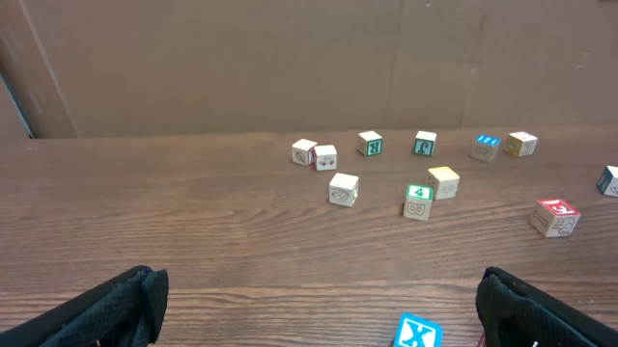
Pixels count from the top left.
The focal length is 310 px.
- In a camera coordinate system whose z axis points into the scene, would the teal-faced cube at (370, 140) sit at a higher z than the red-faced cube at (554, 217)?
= yes
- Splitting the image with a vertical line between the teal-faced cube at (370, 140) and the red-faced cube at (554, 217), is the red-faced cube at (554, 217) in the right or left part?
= right
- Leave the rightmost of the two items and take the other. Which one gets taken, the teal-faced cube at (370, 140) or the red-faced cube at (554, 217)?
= the teal-faced cube
